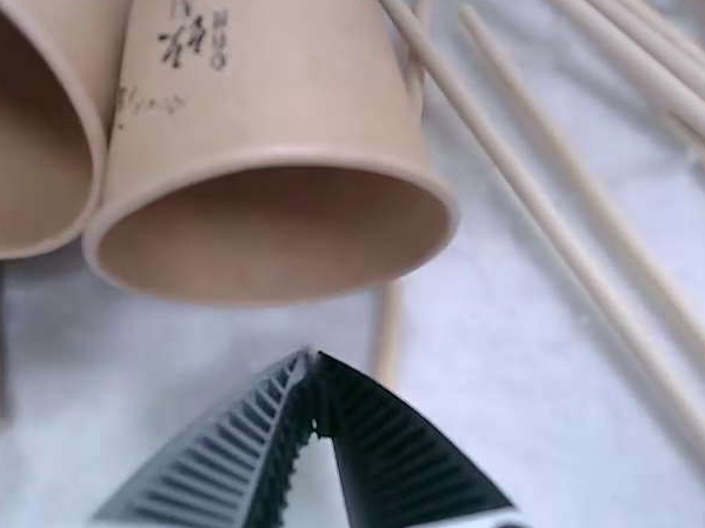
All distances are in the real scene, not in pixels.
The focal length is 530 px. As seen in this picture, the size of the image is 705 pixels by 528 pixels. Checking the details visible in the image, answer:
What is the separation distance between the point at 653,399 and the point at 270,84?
11.4cm

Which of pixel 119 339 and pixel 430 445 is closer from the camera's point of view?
pixel 430 445

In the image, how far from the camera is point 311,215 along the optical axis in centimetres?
14.4

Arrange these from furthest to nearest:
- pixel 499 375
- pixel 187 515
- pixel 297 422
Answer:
pixel 499 375
pixel 297 422
pixel 187 515

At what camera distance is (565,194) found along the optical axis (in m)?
0.140

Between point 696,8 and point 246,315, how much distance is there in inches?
5.75

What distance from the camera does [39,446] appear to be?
0.156 meters

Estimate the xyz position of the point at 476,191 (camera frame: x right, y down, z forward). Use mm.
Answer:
(34, -20, 145)

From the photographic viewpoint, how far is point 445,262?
0.143 meters

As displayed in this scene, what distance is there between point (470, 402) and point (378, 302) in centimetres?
3.5

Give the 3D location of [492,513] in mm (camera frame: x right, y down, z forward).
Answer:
(22, 38, 82)

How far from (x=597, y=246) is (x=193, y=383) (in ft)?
0.377

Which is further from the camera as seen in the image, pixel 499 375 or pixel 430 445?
pixel 499 375

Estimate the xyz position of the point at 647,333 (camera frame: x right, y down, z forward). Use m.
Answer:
(0.072, 0.017, 0.131)

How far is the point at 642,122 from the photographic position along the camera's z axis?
0.139 metres

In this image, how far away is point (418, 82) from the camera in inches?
6.03

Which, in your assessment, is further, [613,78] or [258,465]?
[613,78]

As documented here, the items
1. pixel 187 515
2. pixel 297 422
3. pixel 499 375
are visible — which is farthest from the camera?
pixel 499 375

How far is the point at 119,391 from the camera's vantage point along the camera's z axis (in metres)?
0.154

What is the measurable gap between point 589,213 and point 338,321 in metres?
0.071

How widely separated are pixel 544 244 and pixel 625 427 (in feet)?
0.159

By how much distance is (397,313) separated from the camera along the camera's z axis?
0.465ft

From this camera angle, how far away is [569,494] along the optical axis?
5.07 inches
